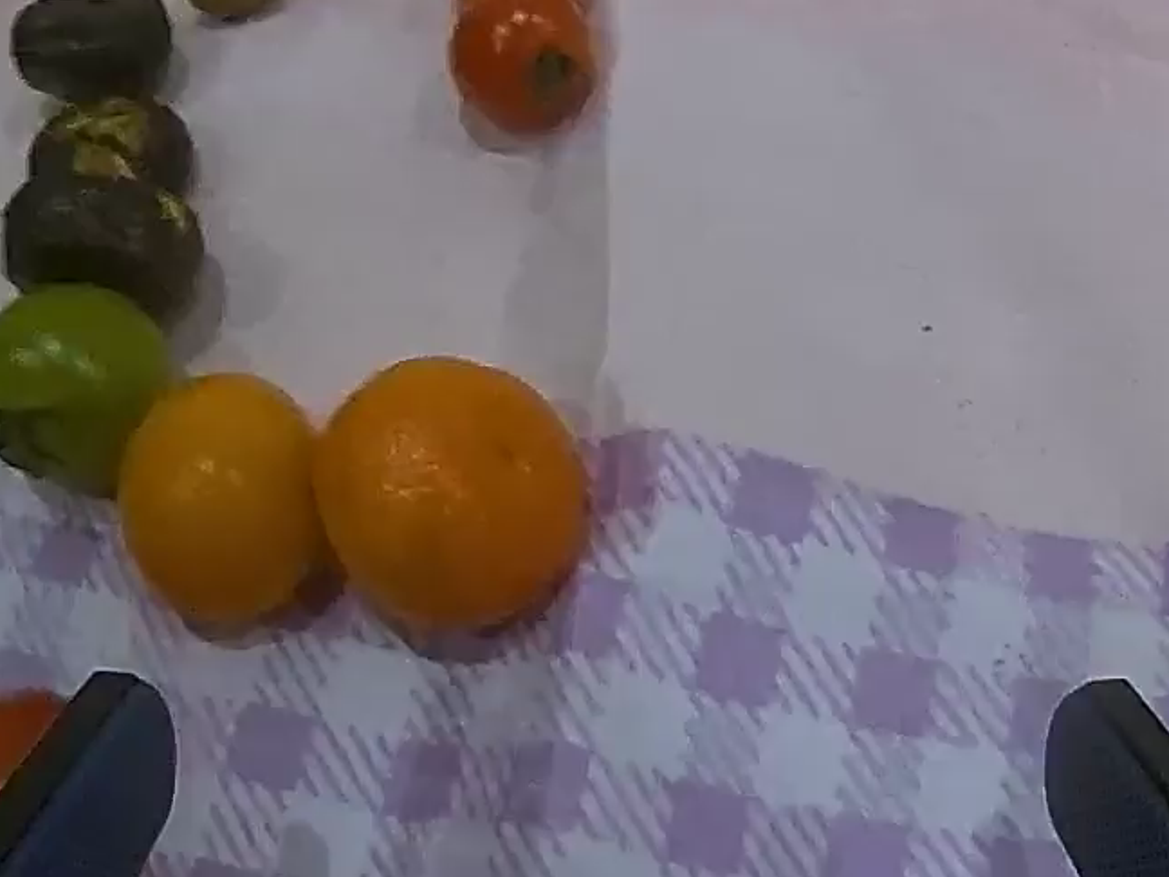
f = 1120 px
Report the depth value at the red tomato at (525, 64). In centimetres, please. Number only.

21.6

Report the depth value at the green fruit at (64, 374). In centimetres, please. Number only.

17.2

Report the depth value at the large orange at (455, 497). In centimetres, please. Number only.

15.6

